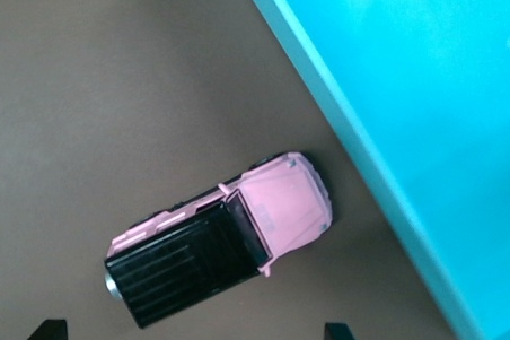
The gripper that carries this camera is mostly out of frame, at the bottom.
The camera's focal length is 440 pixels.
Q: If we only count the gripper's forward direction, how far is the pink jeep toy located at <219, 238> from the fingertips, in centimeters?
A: 5.6
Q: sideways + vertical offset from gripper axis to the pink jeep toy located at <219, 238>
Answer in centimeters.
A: right by 0.7 and up by 2.0
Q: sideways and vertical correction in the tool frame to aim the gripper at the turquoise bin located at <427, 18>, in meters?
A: right by 0.125 and up by 0.137
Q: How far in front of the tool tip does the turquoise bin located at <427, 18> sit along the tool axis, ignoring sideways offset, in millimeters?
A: 98
